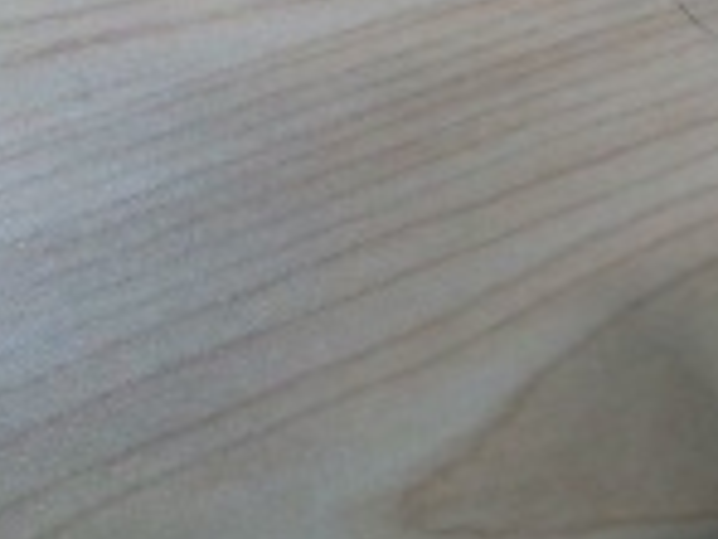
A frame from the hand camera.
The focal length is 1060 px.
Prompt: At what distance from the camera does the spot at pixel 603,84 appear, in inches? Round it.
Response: That's 5 inches.

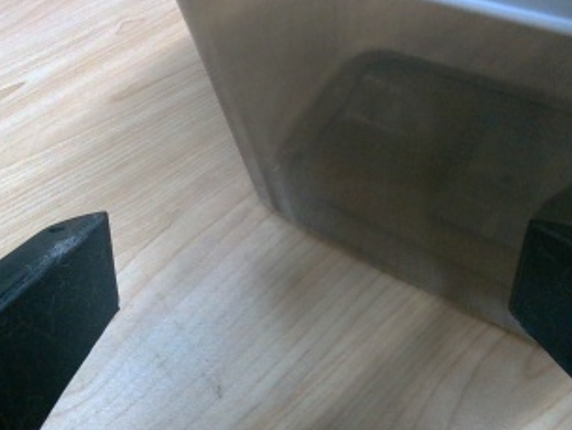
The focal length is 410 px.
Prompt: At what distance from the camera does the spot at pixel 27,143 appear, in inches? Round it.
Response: That's 8 inches.

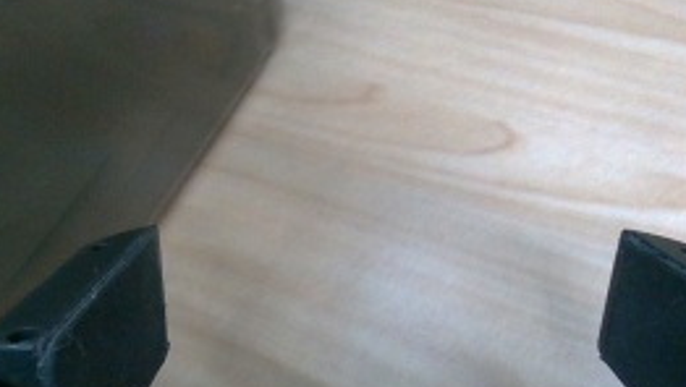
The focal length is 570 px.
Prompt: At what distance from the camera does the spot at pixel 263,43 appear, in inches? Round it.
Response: That's 7 inches.

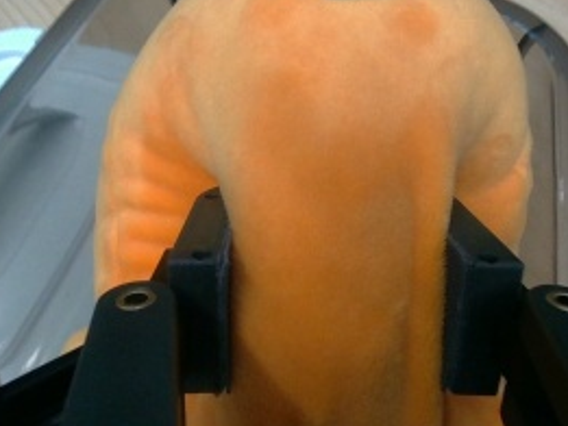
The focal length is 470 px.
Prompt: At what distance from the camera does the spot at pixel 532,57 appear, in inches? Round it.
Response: That's 6 inches.

